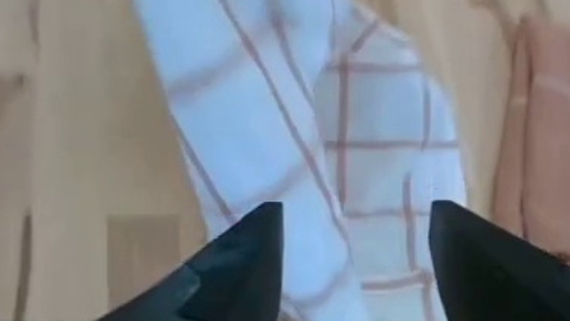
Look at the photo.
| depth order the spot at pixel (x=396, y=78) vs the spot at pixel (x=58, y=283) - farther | The spot at pixel (x=396, y=78) |
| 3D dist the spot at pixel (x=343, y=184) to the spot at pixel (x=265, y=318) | 27 centimetres |
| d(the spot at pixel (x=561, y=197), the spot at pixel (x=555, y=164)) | 3 centimetres |
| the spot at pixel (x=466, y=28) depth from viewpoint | 42 centimetres |
